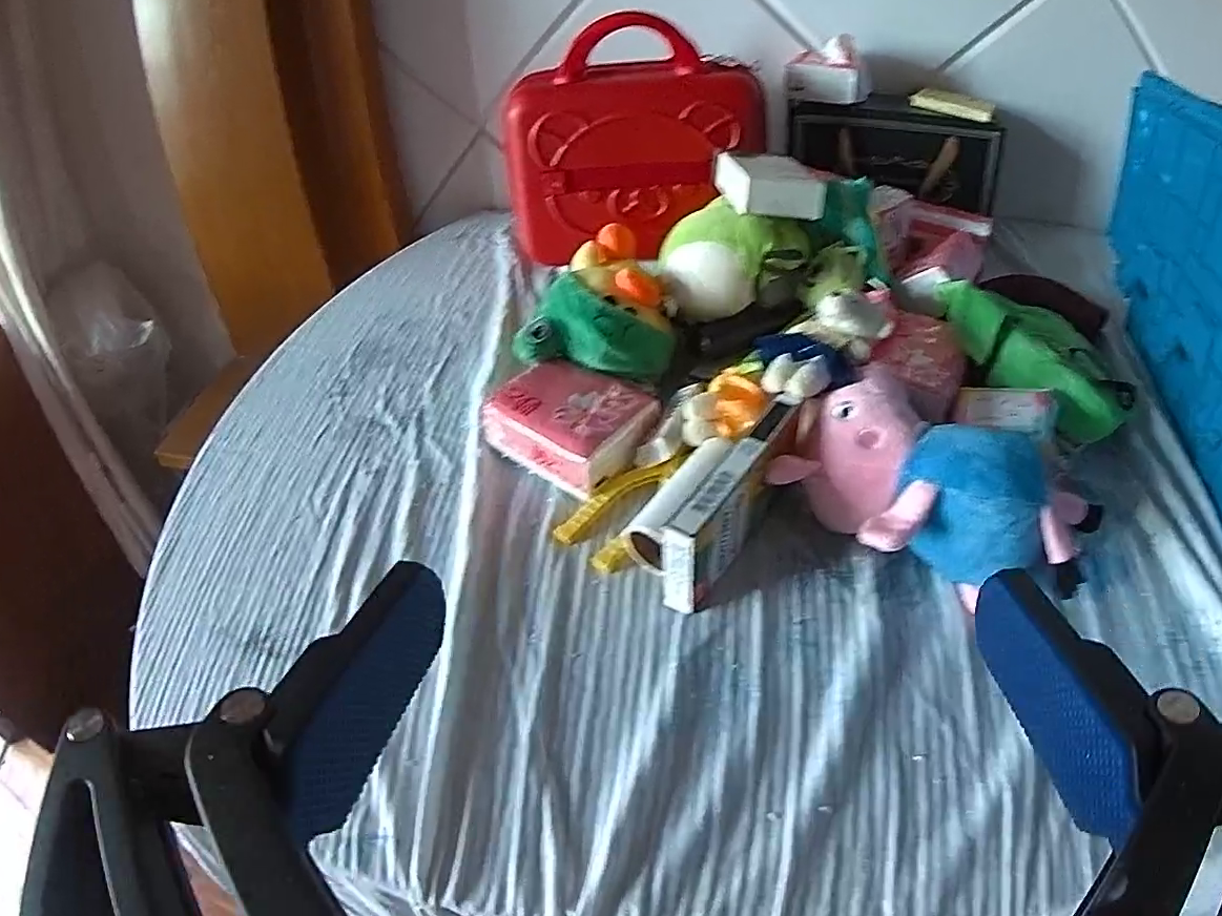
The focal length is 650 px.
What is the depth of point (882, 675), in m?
0.35
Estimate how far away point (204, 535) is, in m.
0.41
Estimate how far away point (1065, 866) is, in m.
0.24
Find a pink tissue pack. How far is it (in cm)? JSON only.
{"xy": [575, 424], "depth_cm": 45.2}
